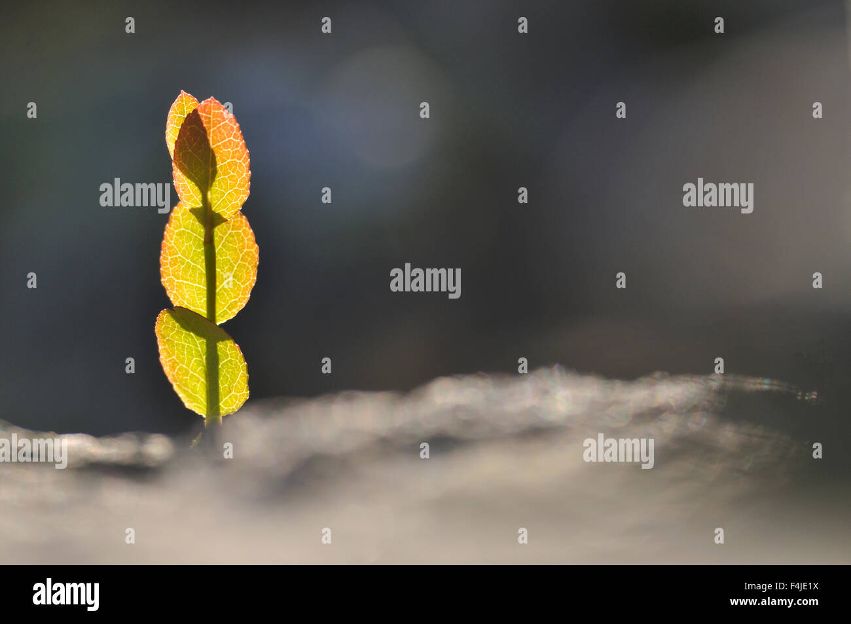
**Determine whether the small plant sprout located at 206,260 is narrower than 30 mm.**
Yes

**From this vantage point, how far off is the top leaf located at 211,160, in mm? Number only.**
114

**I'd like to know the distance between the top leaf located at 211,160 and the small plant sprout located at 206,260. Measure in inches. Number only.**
0.6

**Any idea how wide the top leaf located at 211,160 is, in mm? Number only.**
12

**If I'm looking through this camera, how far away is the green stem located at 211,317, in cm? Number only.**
11.4

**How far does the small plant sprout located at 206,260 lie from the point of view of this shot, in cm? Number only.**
11.4

